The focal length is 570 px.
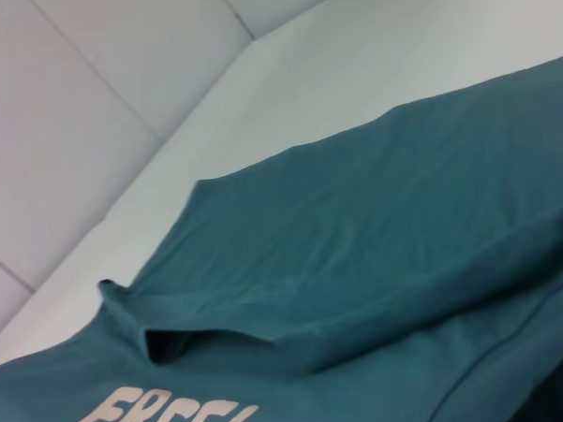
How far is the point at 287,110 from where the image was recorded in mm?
825

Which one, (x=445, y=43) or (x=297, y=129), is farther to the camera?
(x=297, y=129)

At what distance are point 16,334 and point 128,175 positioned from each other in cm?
37.8

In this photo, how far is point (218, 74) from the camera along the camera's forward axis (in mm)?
1317

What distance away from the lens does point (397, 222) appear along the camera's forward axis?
432 millimetres

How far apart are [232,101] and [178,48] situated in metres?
0.26

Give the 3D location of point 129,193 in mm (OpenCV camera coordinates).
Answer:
(-282, -33, 1063)

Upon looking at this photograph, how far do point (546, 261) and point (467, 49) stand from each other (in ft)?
1.12

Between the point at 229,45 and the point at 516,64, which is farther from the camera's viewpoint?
the point at 229,45

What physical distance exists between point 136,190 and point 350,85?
49.1 cm

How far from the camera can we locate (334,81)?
0.79 m

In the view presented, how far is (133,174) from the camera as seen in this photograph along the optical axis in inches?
44.74

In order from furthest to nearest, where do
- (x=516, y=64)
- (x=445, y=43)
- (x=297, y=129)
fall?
(x=297, y=129), (x=445, y=43), (x=516, y=64)

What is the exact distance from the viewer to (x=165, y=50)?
122.0 centimetres

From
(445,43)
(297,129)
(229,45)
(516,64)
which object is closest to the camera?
(516,64)

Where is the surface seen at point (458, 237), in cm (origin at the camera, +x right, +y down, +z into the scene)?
(11.7, 1.7, 37.6)

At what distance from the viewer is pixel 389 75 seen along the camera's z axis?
0.68 meters

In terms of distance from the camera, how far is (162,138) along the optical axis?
1.20 metres

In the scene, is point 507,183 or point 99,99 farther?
point 99,99

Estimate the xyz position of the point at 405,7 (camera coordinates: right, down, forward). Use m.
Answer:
(0.180, -0.297, 0.831)

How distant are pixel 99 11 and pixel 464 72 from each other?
0.81m

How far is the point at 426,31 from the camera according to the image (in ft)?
2.32

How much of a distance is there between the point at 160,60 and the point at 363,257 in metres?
0.92
